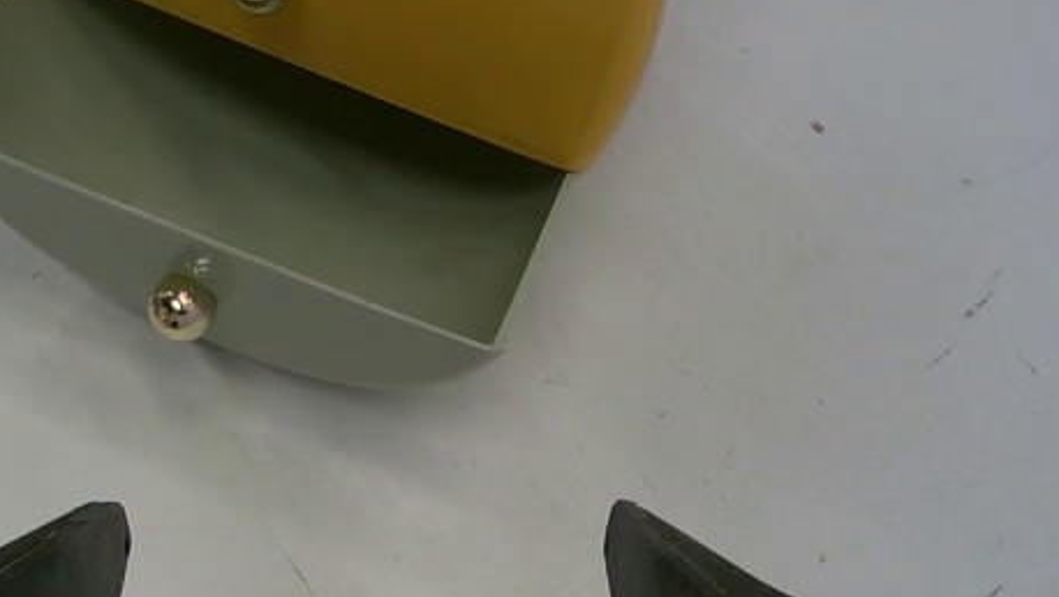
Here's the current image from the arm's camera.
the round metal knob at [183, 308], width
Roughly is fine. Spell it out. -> Twenty-one millimetres
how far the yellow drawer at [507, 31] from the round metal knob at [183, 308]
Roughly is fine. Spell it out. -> One hundred thirty-five millimetres
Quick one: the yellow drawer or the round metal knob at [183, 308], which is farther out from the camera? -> The round metal knob
